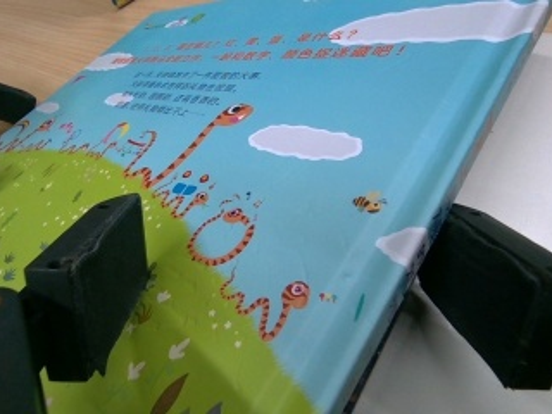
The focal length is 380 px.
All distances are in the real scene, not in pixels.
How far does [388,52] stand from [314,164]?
50 mm

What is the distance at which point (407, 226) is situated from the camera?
2.99 inches

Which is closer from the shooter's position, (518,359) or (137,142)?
(518,359)

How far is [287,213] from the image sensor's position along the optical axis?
8.9cm

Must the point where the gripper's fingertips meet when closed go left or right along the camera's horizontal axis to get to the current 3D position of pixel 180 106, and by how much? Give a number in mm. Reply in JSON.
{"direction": "left", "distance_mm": 42}

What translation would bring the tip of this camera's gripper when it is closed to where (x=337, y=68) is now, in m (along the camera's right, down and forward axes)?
(0.019, -0.052, 0.012)

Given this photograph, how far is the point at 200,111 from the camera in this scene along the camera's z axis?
147mm

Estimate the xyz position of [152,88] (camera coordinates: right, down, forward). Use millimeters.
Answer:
(-60, -58, 179)

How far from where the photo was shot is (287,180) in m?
0.096

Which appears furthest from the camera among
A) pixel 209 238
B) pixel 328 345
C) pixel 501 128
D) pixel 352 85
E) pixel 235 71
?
pixel 235 71

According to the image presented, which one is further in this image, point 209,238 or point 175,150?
point 175,150

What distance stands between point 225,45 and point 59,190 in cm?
10.1

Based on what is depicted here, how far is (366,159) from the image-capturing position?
9.0 cm

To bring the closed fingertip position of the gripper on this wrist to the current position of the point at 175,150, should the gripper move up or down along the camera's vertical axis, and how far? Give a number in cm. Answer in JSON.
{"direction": "up", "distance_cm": 2.7}

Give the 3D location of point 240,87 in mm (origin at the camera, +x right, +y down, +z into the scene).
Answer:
(-14, -47, 147)

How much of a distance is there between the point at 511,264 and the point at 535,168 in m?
0.078

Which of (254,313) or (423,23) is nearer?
(254,313)

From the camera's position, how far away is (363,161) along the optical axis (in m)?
0.091

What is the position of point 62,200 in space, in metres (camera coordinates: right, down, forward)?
(-0.082, -0.002, 0.139)

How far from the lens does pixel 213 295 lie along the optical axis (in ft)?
0.263

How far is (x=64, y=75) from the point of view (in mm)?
284

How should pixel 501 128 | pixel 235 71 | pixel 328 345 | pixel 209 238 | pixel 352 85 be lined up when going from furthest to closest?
pixel 235 71 > pixel 501 128 > pixel 352 85 > pixel 209 238 > pixel 328 345

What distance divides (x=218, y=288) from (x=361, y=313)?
31mm

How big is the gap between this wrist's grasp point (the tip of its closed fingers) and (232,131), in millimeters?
37

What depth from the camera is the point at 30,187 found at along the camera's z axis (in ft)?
0.529

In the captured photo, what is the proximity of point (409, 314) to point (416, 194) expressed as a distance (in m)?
0.043

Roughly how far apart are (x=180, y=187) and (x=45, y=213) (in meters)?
0.066
